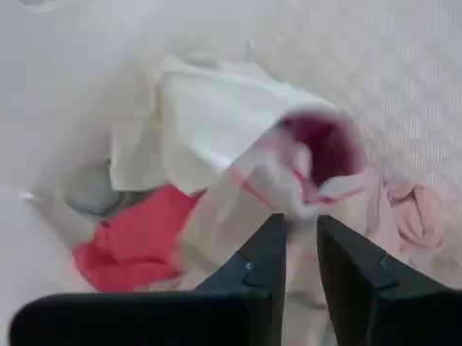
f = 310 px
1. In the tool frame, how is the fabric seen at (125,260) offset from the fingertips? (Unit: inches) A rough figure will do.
left by 5 inches, down by 4 inches, forward by 4 inches
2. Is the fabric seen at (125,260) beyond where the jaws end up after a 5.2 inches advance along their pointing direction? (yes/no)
no
